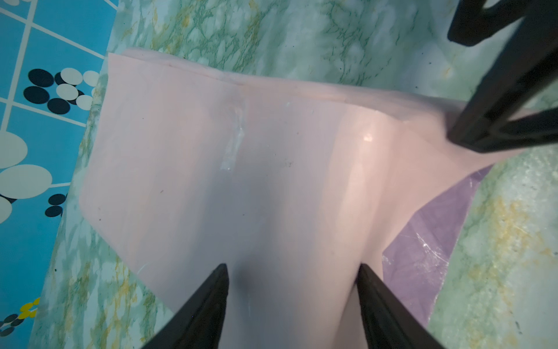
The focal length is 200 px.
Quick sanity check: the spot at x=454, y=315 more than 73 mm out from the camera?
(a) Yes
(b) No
a
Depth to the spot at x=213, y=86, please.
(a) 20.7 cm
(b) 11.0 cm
b
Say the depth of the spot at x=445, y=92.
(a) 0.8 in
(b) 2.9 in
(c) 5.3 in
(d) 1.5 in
c
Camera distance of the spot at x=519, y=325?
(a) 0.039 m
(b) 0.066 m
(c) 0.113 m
c
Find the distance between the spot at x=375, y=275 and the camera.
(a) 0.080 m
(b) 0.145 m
a
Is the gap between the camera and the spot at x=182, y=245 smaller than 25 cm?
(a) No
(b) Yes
b
